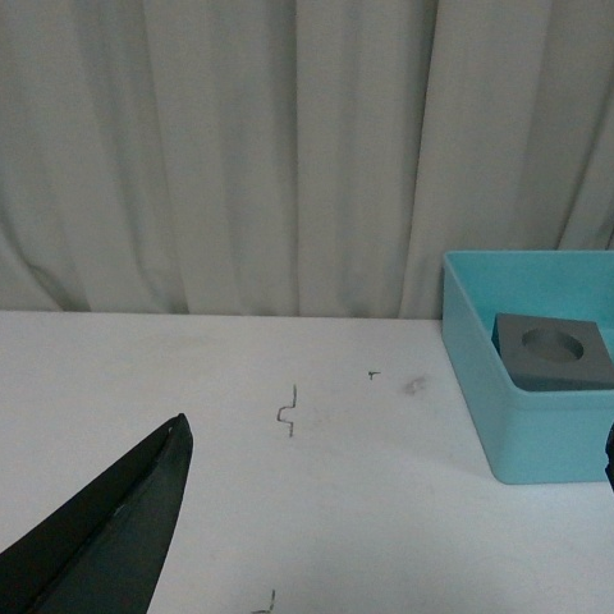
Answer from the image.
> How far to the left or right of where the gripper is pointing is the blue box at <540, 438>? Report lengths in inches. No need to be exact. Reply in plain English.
The TCP must translate sideways to align with the blue box at <540, 438>, by 5 in right.
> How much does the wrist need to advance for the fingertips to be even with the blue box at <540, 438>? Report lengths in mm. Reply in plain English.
Along where the gripper points, the separation between its tips and the blue box at <540, 438> is 203 mm.
